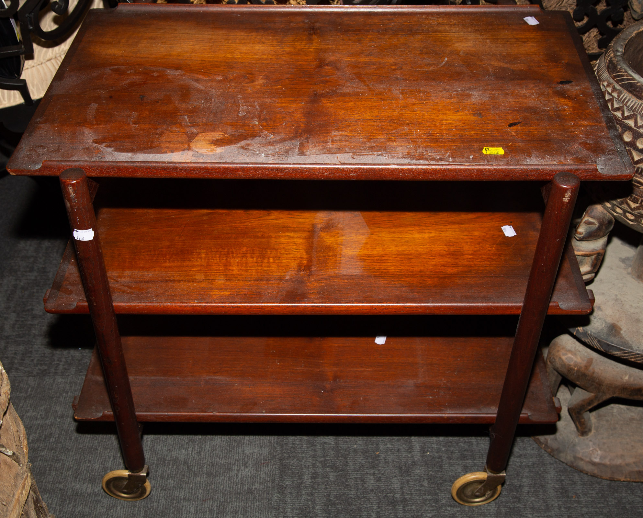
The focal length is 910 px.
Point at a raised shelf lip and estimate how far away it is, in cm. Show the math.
Pixel: (335, 169)
Edge pixels: (11, 169), (633, 173)
Apparent span = sqrt((633 - 11)^2 + (173 - 169)^2) = 622 px
True span: about 77.1 cm
Depth = focal length * true span / apparent span = 910 * 77.1 / 622 = 112.8 cm
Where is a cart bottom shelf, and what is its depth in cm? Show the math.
Pixel: (318, 382)
Edge pixels: (86, 378), (545, 382)
Apparent span = sqrt((545 - 86)^2 + (382 - 378)^2) = 459 px
True span: about 74.9 cm
Depth = focal length * true span / apparent span = 910 * 74.9 / 459 = 148.5 cm
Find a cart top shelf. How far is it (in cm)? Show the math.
Pixel: (322, 94)
Edge pixels: (44, 98), (602, 98)
Apparent span = 602 - 44 = 558 px
True span: about 75.1 cm
Depth = focal length * true span / apparent span = 910 * 75.1 / 558 = 122.5 cm
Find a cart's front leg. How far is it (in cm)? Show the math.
Pixel: (523, 343)
Edge pixels: (479, 504), (569, 175)
Apparent span = sqrt((569 - 479)^2 + (504 - 175)^2) = 341 px
True span: about 47.4 cm
Depth = focal length * true span / apparent span = 910 * 47.4 / 341 = 126.5 cm
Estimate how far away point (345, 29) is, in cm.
133.0
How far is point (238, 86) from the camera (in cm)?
123.7
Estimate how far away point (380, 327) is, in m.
1.58
